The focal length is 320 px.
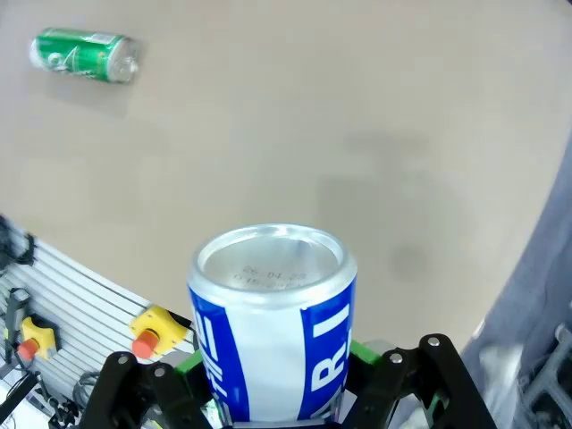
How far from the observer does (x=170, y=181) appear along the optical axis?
1.065 ft

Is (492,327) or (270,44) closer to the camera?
(270,44)

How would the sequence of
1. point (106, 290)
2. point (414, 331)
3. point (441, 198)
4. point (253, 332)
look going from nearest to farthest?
point (253, 332)
point (441, 198)
point (414, 331)
point (106, 290)

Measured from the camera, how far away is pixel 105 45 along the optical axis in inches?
9.48

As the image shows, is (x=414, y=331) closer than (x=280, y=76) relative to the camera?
No

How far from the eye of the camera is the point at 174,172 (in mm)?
322

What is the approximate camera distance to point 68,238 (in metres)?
0.352

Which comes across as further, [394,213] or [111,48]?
[394,213]

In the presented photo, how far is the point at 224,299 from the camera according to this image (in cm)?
7.5

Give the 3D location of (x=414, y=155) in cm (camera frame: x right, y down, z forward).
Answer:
(12.8, -6.6, 30.2)

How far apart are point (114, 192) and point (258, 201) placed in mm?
168

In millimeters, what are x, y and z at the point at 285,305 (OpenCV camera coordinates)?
(0, 19, 73)

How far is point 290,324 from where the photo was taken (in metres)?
0.074

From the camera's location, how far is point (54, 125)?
313 mm

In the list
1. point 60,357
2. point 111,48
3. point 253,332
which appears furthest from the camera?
point 60,357

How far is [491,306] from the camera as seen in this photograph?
13.42 inches

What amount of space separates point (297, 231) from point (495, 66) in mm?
327

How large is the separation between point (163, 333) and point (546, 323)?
1.657 meters

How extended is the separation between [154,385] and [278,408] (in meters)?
0.040

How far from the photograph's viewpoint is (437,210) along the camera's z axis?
31.5 cm

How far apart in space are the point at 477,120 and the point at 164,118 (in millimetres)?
329

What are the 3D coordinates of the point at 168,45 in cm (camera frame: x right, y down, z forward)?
(-12.3, -18.3, 28.5)

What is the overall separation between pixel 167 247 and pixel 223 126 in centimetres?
14.7
